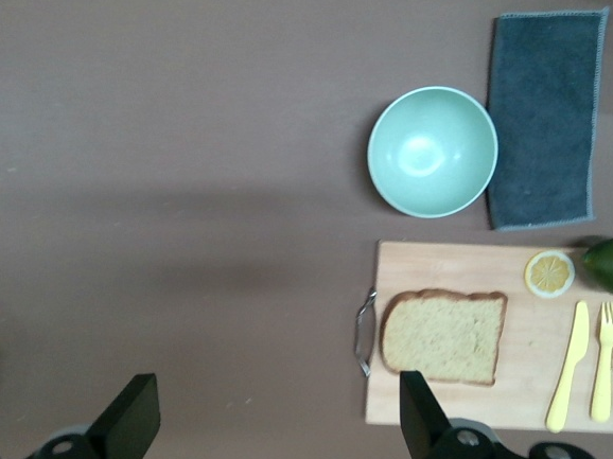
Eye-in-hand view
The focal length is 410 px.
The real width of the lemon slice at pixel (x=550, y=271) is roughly 6 cm.
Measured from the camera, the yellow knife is 50 cm away.
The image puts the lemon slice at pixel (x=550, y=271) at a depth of 48 cm.
